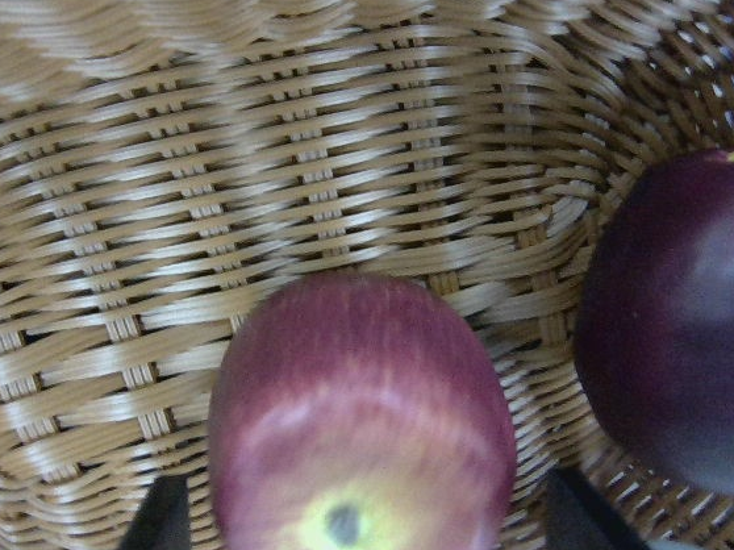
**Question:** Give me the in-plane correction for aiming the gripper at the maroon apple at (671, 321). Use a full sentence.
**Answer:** The lateral and vertical move bringing the gripper in line with the maroon apple at (671, 321) is 6.6 cm to the right and 4.9 cm up.

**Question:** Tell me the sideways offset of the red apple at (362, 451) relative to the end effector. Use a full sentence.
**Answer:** The side-to-side move that centers the gripper on the red apple at (362, 451) is 0.3 cm to the left.

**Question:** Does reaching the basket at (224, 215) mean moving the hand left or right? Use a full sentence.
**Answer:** Aligning the TCP with the basket requires a shift to the left.

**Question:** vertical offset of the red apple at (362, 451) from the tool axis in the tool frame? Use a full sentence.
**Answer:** To bring the jaws onto the red apple at (362, 451) vertically in the wrist view, the gripper should travel 2.4 cm up.

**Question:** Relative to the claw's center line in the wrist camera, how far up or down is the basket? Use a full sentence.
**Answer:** The gripper's vertical error to the basket, expressed in its own frame, is 7.2 cm up.

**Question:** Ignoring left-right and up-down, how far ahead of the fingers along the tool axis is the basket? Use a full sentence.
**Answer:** Measured along the approach axis, the fingertips are short of the basket by 1.6 cm.

